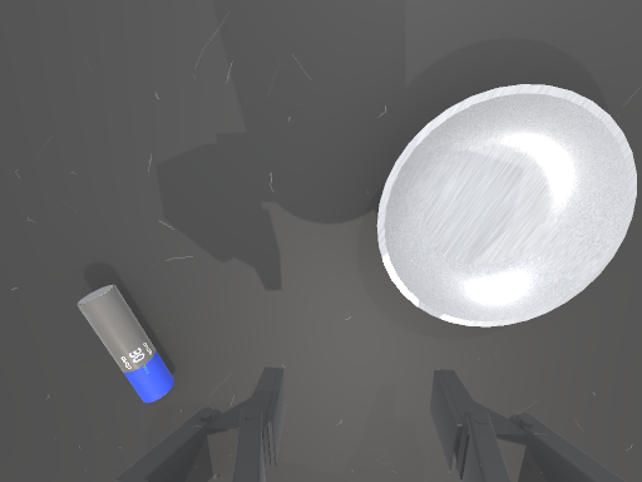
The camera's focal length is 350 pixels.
Is the distance from the camera to the battery located at column 127, row 343 greater than the distance to point column 573, row 178?
=> Yes
What is the Euclidean distance between the battery located at column 127, row 343 and the bowl located at column 507, row 205? No need to be exact.
=> 20 cm
So how far is point column 573, row 178 from point column 58, row 85? No need to be exact.
=> 22 cm
What's the camera's distance to the bowl located at column 507, row 205? No need to be exact.
=> 16 cm
Depth estimate for point column 215, row 89, please. No need to be exact.
=> 15 cm
Tell me how far into the scene point column 43, row 314 sits, measured from the camera. No need to be exact.
=> 19 cm
